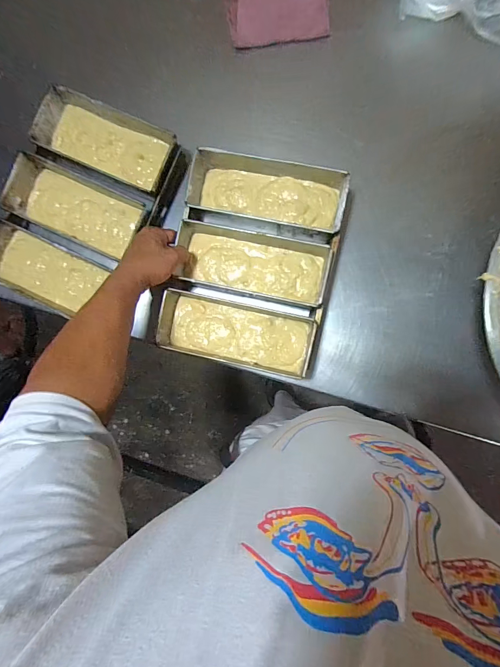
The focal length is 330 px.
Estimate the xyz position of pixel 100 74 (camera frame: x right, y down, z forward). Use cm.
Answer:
(-26.5, -45.9, 60.3)

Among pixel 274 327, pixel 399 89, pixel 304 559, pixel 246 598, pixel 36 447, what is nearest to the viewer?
pixel 246 598

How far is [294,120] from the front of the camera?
662 millimetres

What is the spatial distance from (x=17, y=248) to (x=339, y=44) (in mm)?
670

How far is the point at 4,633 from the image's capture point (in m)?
0.15

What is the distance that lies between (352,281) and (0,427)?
521 millimetres

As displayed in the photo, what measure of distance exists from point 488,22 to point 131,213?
0.64 metres

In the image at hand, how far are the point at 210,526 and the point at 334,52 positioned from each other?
76.4cm

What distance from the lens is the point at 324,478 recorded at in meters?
0.27

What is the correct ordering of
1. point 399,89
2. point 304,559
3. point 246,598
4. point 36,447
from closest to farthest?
point 246,598 < point 304,559 < point 36,447 < point 399,89

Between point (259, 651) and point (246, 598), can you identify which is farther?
point (246, 598)

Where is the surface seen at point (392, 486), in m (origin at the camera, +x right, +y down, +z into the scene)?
(0.117, 0.126, 0.268)

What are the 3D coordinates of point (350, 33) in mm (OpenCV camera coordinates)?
(177, -524, 598)

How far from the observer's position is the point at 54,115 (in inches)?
22.49

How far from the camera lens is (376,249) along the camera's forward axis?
22.41 inches

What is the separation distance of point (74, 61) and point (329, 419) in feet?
2.37

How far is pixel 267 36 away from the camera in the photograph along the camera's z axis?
1.978ft

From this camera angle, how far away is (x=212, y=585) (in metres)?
0.17

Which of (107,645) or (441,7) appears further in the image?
(441,7)

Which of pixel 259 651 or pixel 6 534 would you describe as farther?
pixel 6 534

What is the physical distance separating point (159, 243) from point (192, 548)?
0.40m

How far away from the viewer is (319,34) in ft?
1.96

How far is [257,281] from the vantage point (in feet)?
1.81
